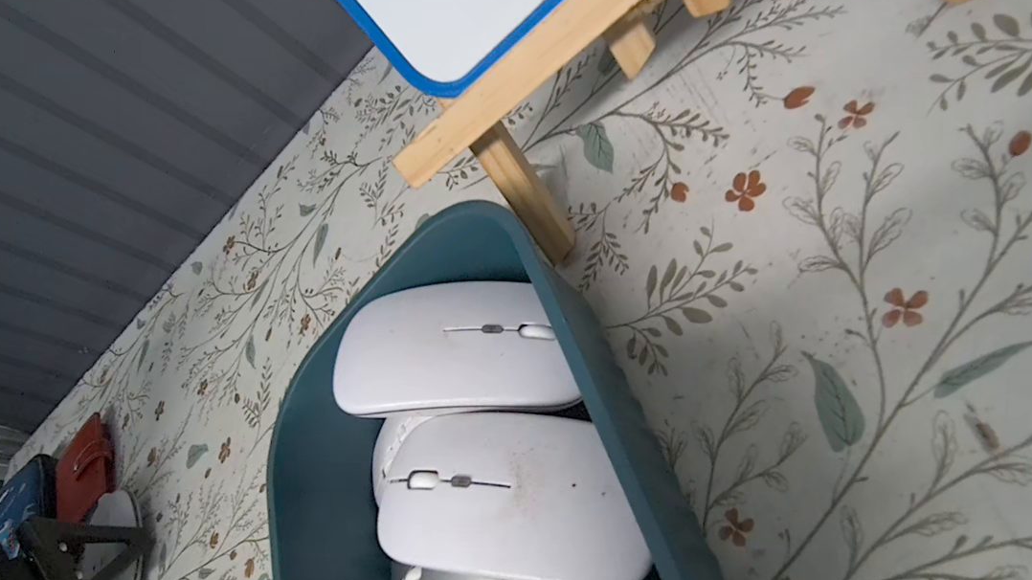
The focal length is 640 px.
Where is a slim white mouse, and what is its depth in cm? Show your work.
Position in the image: (443, 346)
Opposite edges: (452, 282), (457, 408)
Size in the image = √((457 − 452)² + (408 − 282)²) = 126 px
Physical size ≈ 5.3 cm
Depth = focal length × physical size ÷ size in the image = 640 × 5.3 ÷ 126 = 26.9 cm
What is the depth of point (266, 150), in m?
0.578
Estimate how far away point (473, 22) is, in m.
0.227
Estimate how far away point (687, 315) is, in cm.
26.0
